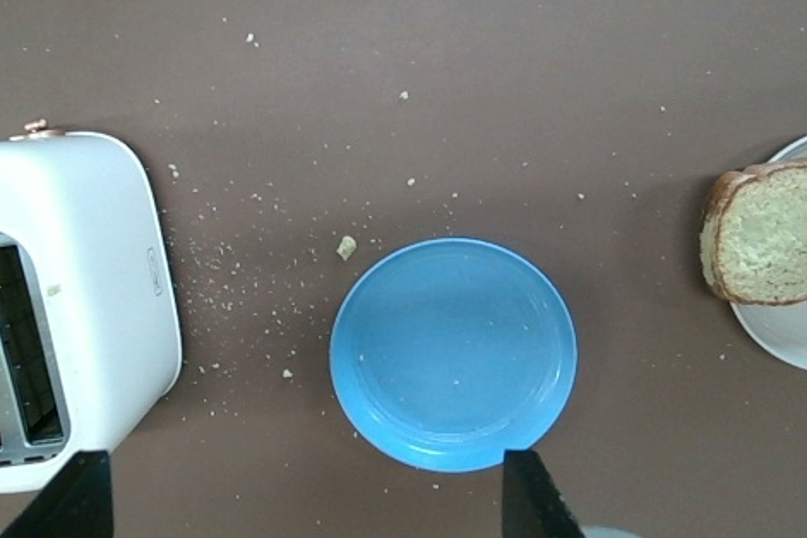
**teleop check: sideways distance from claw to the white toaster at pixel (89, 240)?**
It's 157 mm left.

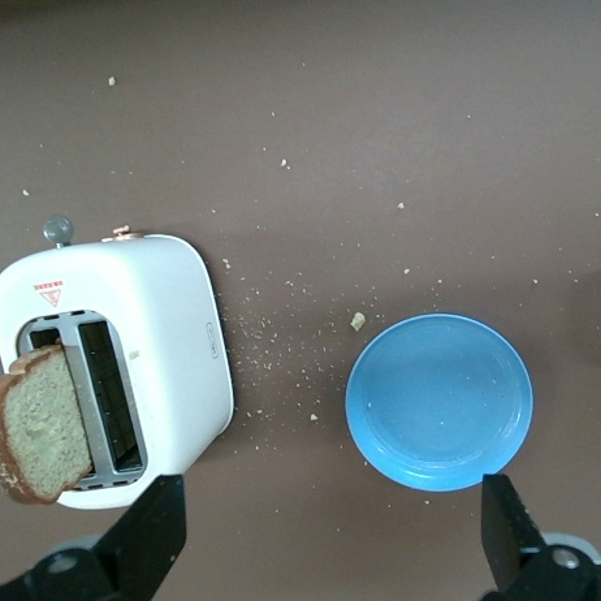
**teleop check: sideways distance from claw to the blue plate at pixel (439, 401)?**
It's 88 mm right.

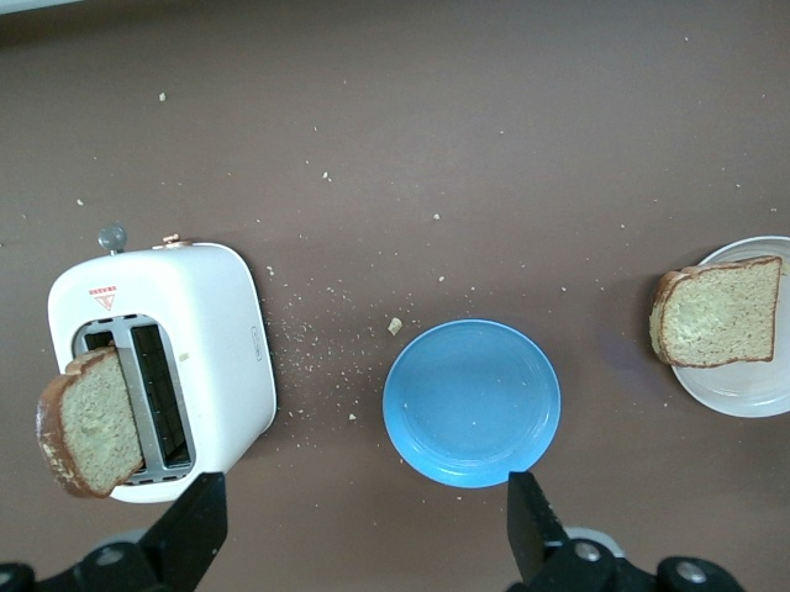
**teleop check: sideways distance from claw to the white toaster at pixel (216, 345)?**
It's 153 mm left.

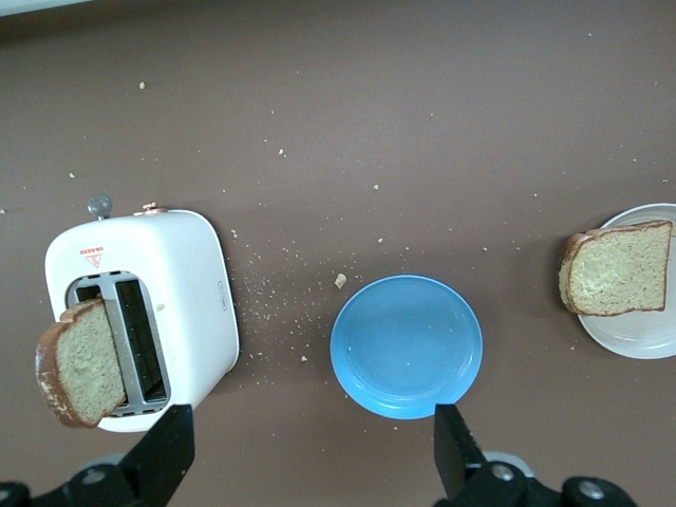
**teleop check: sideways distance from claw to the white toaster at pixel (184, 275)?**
It's 154 mm left.

